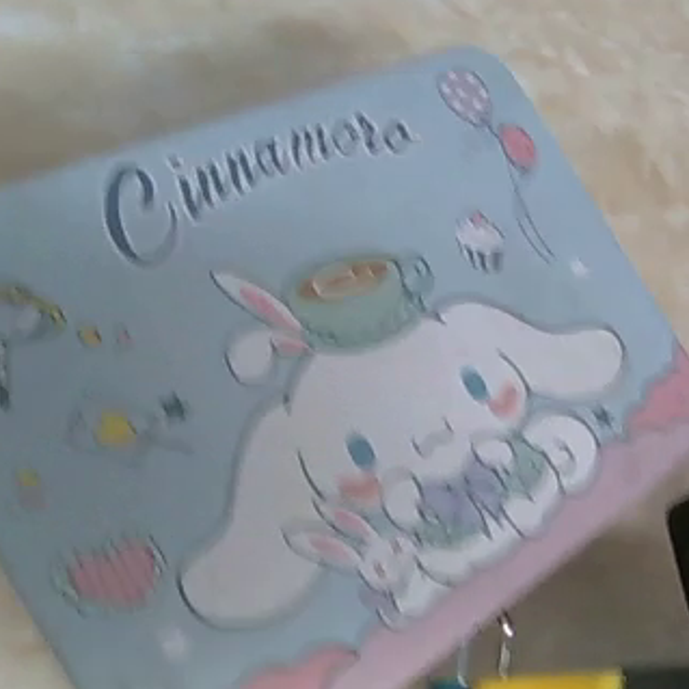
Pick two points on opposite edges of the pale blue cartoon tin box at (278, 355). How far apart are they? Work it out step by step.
Real size ≈ 12.7 cm
Edges: (147, 144), (459, 645)
Apparent size = sqrt((459 - 147)^2 + (645 - 144)^2) = 590 px
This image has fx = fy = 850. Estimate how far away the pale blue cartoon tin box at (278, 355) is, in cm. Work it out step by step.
Depth = focal length * real size / apparent size = 850 * 12.7 / 590 = 18.3 cm
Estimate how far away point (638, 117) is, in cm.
37.0
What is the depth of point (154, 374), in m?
0.17
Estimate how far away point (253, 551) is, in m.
0.17
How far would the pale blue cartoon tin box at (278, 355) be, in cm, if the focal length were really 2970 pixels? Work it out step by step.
Depth = focal length * real size / apparent size = 2970 * 12.7 / 590 = 63.9 cm
